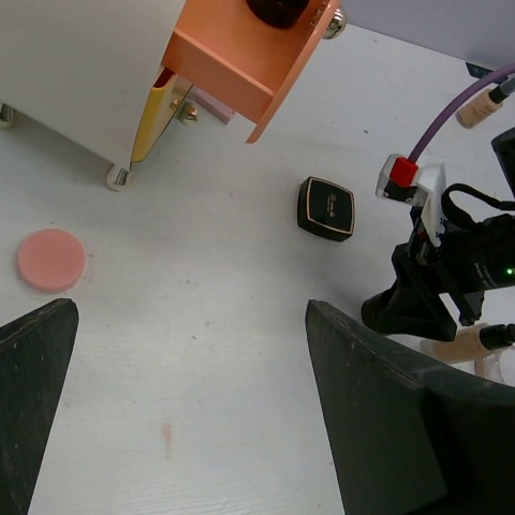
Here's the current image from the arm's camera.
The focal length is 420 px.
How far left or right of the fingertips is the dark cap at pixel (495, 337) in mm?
290 millimeters to the right.
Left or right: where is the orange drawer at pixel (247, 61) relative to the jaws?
Right.
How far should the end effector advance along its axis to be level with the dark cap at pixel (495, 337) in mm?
122 millimeters.
